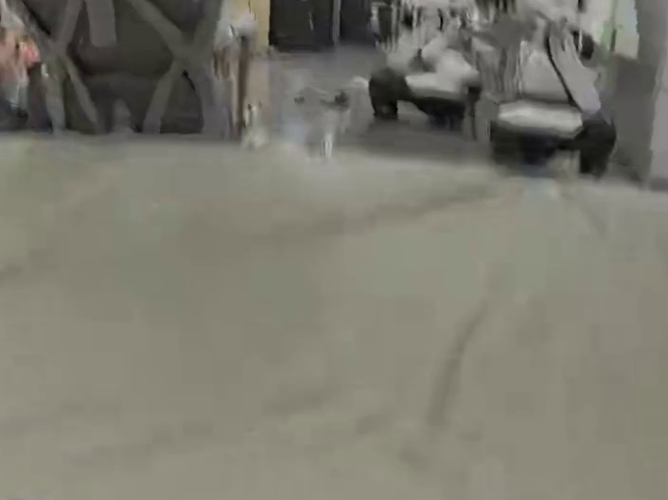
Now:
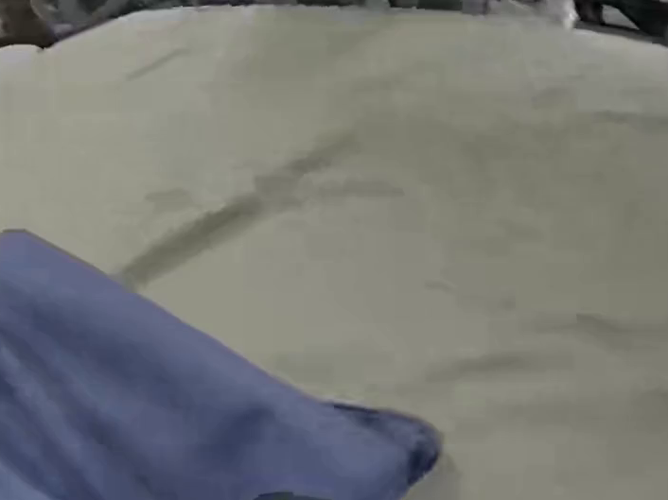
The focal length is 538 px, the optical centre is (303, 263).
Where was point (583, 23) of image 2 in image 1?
[376, 119]
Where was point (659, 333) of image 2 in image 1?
[147, 402]
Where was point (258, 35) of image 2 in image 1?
[8, 168]
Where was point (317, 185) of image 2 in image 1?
out of view
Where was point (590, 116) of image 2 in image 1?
[222, 234]
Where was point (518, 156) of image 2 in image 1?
[129, 275]
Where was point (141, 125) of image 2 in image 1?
out of view
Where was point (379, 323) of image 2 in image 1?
out of view
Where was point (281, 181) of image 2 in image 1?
out of view
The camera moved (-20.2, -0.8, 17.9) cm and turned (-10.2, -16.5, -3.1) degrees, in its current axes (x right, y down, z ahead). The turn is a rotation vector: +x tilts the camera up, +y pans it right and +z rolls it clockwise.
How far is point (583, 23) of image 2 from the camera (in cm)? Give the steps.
In image 1: (376, 119)
Lens distortion: too large to triangulate
Estimated depth ≈ 298.6 cm
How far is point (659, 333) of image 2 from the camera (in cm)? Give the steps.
In image 1: (147, 402)
Lens distortion: too large to triangulate
Estimated depth ≈ 25.6 cm
